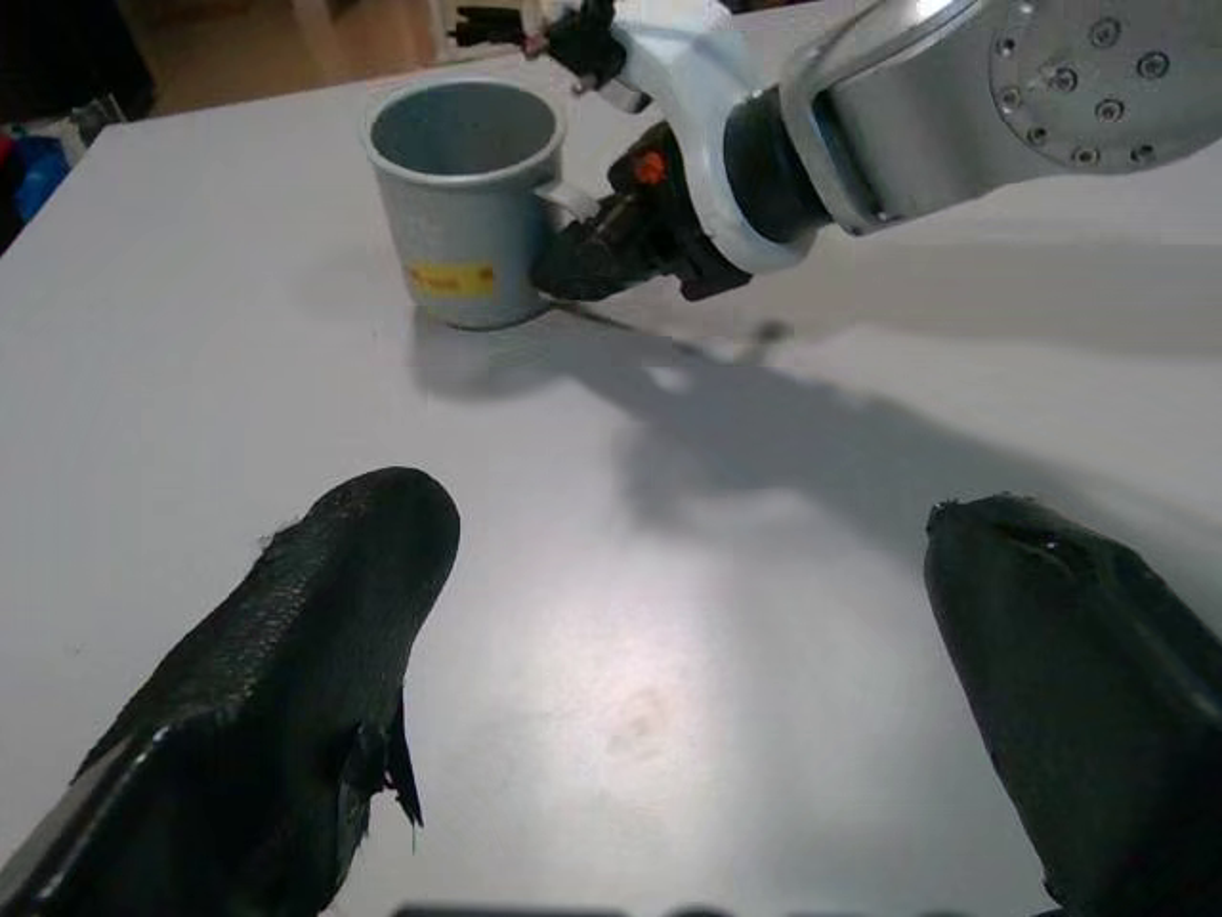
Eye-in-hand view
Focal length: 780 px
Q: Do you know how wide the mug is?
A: Somewhere near 2.9in.
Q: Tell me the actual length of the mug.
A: It's 4.2in long.
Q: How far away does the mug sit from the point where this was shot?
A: The camera is 13.9in from the mug.
